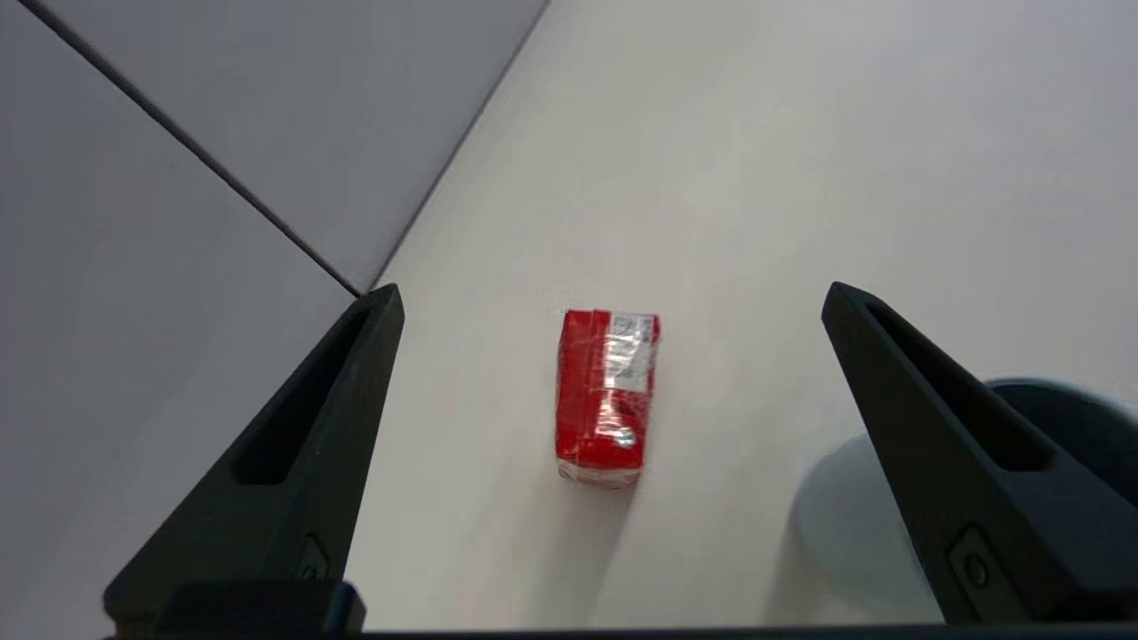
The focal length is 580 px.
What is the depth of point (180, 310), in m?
0.193
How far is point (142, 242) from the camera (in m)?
0.173
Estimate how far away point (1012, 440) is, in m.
0.081
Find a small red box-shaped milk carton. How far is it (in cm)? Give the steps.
Location: (606, 352)
Opposite edges: (558, 394), (650, 403)
Size in pixels = √((650 − 558)² + (403 − 394)²) = 92 px
True size ≈ 2.8 cm
Distance from the camera = focal length × true size / size in pixels = 580 × 2.8 / 92 = 17.7 cm
